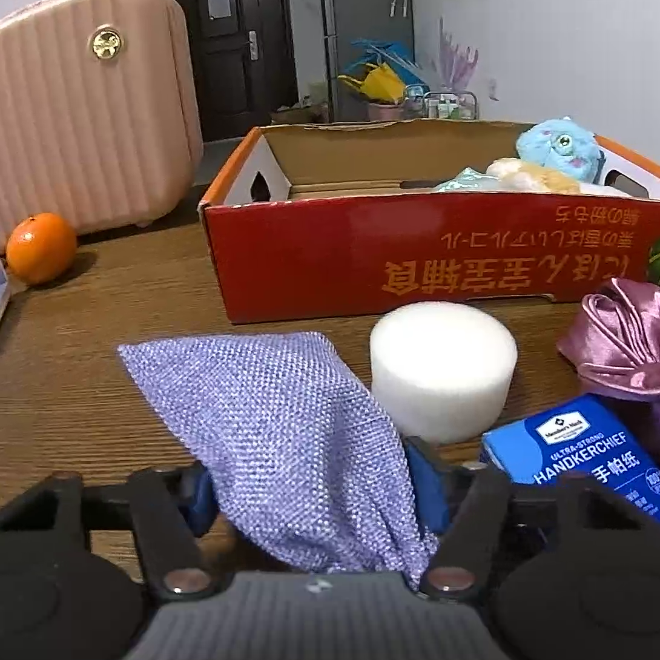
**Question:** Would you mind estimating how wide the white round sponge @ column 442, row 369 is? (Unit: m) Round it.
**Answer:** About 0.05m across.

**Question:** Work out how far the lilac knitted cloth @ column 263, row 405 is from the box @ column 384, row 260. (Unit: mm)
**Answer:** approx 123mm

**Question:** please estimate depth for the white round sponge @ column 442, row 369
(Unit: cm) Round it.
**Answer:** About 16cm.

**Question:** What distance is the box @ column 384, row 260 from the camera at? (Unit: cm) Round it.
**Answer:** Around 23cm.

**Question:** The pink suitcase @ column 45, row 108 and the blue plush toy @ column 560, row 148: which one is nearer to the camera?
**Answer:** The pink suitcase, by the look of it.

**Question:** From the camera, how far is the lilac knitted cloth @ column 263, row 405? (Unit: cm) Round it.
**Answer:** That's 13cm.

